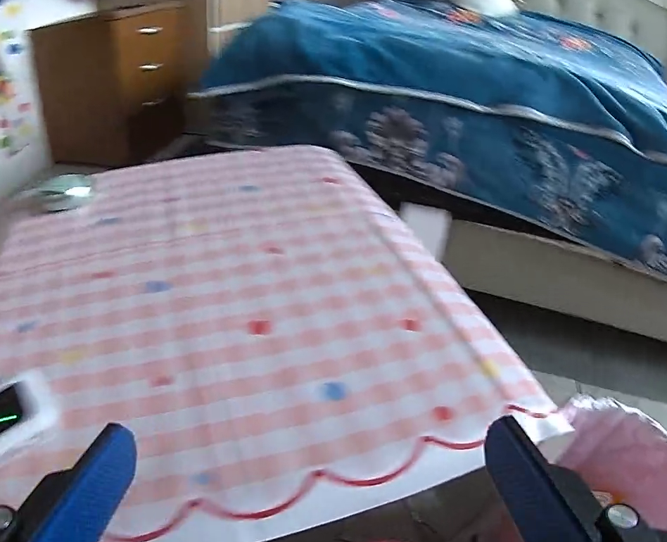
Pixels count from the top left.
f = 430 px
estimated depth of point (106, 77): 123.0 centimetres
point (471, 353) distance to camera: 31.2 centimetres
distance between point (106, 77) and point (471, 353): 146.1 centimetres
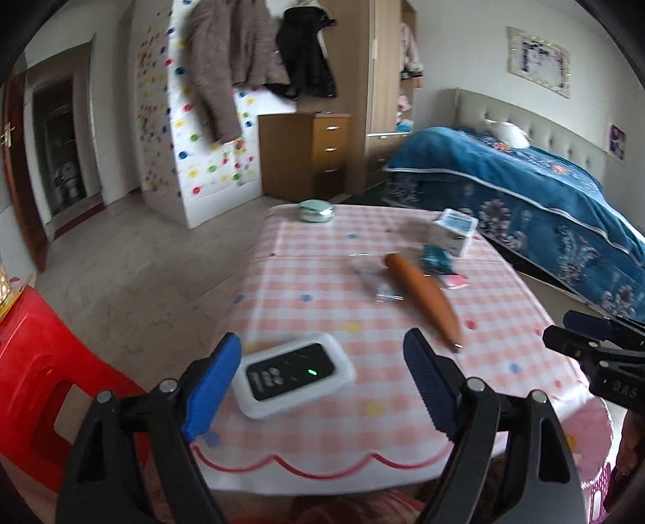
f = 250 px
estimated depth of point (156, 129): 103.5 centimetres
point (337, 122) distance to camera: 135.4 centimetres
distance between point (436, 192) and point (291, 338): 59.6 centimetres
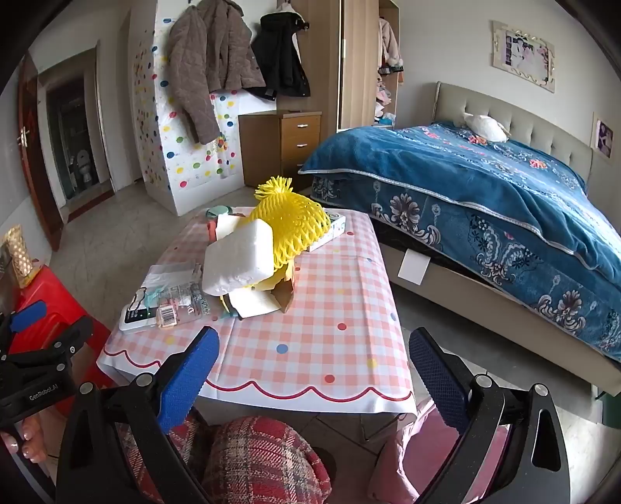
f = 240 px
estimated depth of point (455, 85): 156.1 centimetres
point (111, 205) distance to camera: 178.7 centimetres
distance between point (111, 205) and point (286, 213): 260.1 centimetres
